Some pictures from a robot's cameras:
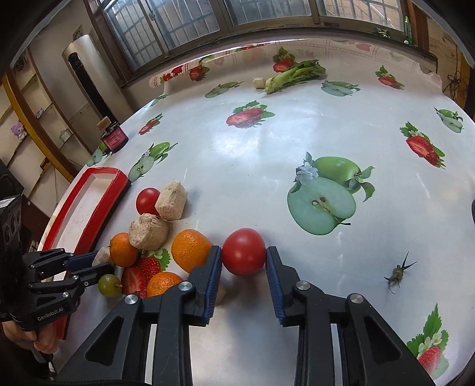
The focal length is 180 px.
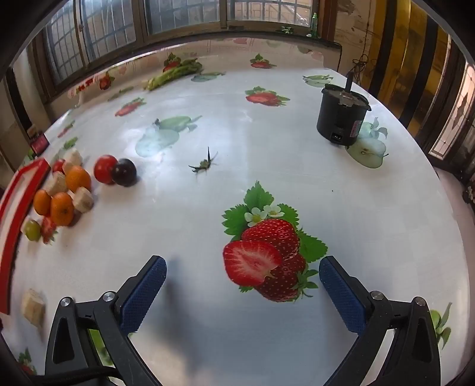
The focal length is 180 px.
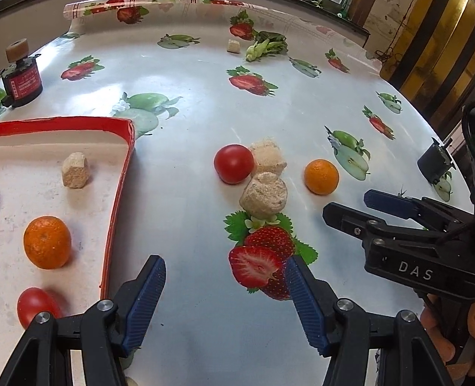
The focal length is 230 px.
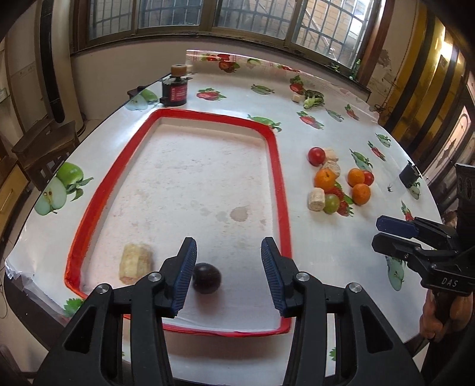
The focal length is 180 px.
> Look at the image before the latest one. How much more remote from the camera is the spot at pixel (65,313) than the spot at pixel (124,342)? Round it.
Roughly 0.05m.
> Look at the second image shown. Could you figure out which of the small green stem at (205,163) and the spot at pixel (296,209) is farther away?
The small green stem at (205,163).
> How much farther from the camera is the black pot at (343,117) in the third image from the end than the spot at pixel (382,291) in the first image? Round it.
0.08m.
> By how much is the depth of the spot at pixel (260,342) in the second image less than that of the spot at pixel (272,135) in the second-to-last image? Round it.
0.16m.
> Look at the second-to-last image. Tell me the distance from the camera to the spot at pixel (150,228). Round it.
Roughly 0.16m.
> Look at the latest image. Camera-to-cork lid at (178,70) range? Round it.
Roughly 0.30m.
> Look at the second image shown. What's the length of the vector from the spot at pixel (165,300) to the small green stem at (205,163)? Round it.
Roughly 0.13m.
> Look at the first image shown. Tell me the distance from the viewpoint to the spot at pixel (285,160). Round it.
Roughly 0.18m.
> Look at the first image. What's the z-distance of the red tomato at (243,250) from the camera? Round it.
Roughly 0.11m.
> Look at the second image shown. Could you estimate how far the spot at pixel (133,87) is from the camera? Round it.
Roughly 0.35m.
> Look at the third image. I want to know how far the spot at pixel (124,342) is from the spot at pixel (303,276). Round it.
Roughly 0.08m.
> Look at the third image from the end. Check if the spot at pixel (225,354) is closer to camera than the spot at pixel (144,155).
Yes.
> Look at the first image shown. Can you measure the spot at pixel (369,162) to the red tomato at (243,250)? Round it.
Roughly 0.16m.
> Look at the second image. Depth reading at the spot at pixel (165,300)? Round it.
Roughly 0.11m.
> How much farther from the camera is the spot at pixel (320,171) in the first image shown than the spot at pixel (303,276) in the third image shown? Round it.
0.07m.
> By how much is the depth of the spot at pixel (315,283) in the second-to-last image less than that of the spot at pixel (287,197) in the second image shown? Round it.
0.07m.
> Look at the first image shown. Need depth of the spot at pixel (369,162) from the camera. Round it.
Roughly 0.15m.
